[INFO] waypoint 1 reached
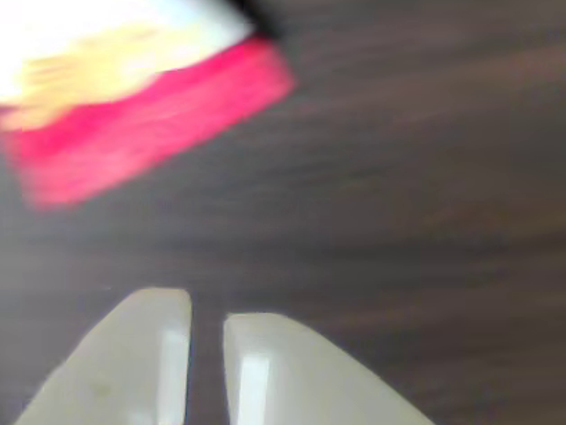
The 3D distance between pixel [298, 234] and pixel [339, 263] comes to 14 millimeters.
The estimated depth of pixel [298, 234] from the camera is 244 millimeters.
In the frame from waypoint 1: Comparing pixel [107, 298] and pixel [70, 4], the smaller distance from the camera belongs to pixel [70, 4].
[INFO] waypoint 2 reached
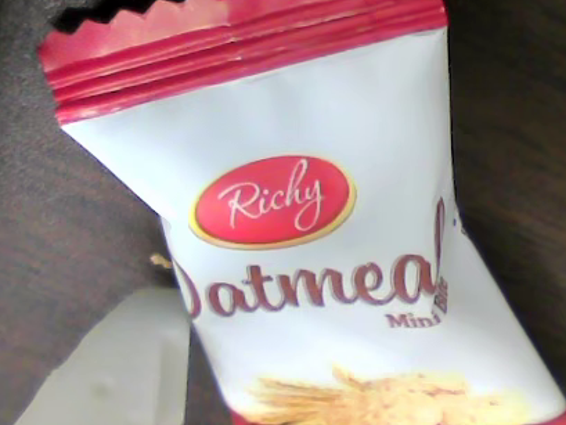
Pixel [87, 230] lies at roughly 128 millimeters from the camera.
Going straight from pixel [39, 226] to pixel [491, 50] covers 67 millimeters.
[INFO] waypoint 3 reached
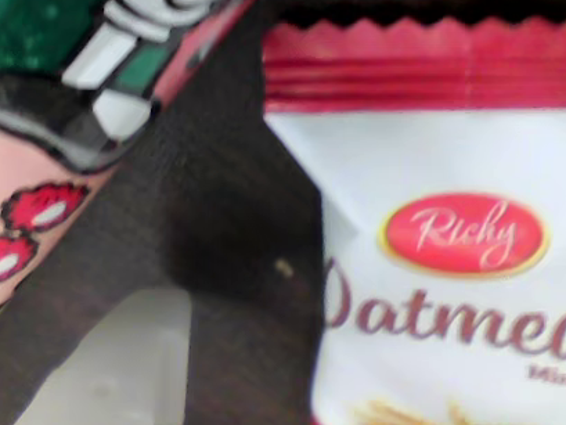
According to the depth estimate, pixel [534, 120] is 105 millimeters from the camera.
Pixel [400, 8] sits 117 millimeters from the camera.
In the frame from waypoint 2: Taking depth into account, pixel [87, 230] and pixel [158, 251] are 10 millimeters apart.
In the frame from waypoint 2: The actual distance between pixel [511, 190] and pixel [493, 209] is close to 4 millimeters.
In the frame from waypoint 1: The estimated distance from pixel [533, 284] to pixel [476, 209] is 30 millimeters.
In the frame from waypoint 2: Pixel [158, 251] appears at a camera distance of 129 millimeters.
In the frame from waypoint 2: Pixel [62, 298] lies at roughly 135 millimeters from the camera.
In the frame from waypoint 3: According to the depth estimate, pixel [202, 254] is 140 millimeters from the camera.
